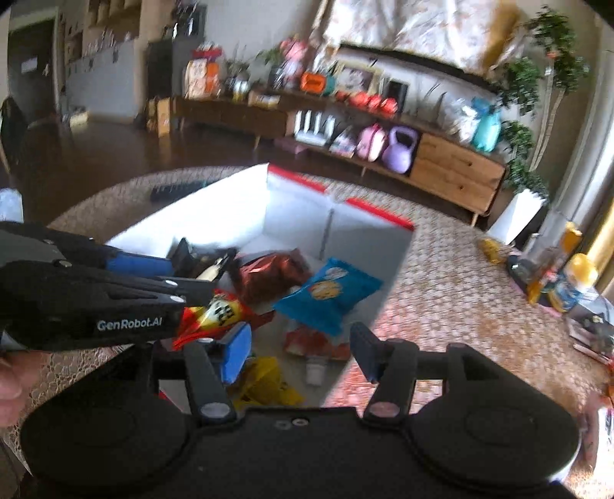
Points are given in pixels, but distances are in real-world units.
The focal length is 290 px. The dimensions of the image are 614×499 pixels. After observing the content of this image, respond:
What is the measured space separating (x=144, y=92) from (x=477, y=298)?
3.137 metres

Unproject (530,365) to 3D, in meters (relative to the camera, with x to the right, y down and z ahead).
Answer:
(0.316, 0.143, 0.283)

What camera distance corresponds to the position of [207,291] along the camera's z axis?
0.181 meters

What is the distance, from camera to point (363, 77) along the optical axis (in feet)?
5.113

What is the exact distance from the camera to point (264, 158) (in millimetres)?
1806

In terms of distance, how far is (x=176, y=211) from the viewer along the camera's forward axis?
26.3 centimetres

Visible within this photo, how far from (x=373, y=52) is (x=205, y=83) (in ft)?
4.512

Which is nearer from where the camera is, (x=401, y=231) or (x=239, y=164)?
(x=401, y=231)

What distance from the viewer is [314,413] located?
0.057 m

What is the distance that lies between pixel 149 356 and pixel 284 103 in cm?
195.8

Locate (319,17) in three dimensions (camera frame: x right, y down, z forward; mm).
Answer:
(111, -1531, 1301)

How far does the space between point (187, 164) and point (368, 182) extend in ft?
3.802

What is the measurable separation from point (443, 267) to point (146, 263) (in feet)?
1.350

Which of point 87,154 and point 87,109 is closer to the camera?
point 87,154

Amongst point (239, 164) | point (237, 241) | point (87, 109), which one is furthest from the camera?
point (87, 109)

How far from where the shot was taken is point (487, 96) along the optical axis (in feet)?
3.922

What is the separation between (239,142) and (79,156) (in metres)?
1.490

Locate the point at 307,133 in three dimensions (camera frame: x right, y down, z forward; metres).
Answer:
(0.036, -0.856, 1.779)

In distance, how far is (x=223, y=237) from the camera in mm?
346

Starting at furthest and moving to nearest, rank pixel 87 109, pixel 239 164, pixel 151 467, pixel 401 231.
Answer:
pixel 87 109 > pixel 239 164 > pixel 401 231 > pixel 151 467

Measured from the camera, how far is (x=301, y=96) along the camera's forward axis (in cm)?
158.4

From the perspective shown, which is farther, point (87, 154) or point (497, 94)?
point (87, 154)

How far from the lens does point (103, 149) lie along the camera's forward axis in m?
1.904
